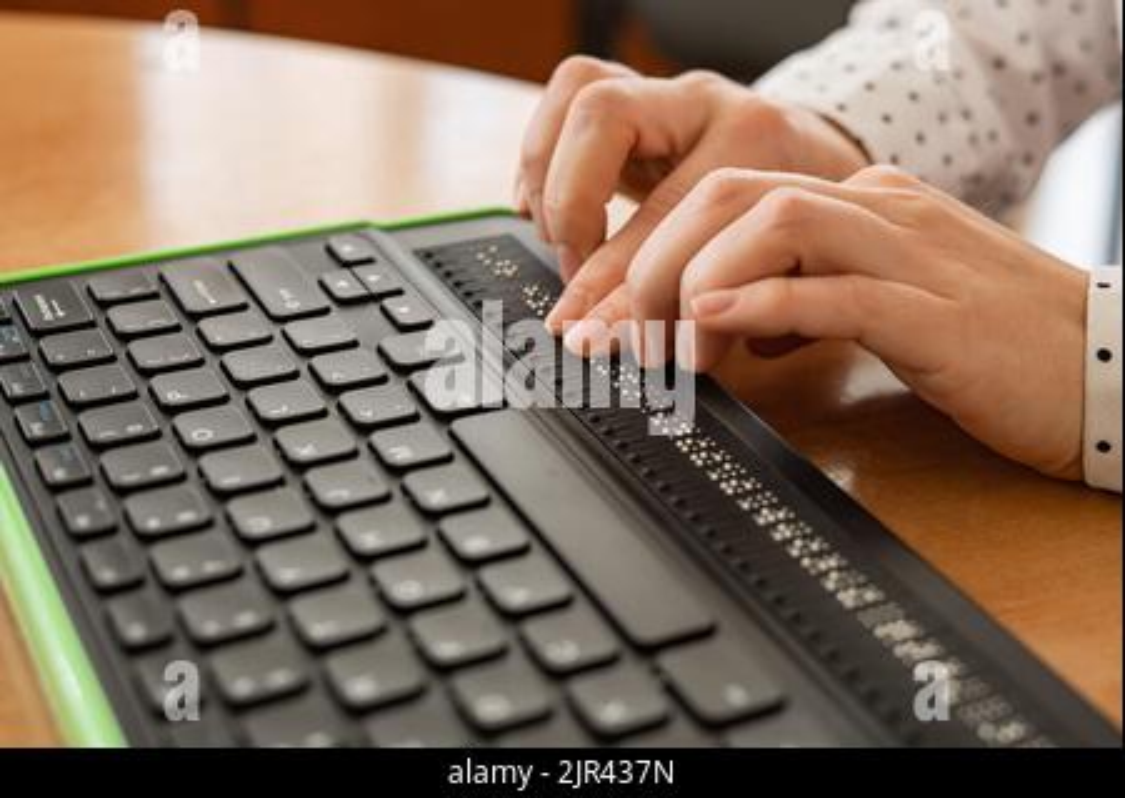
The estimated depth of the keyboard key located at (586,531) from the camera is 60.3cm.
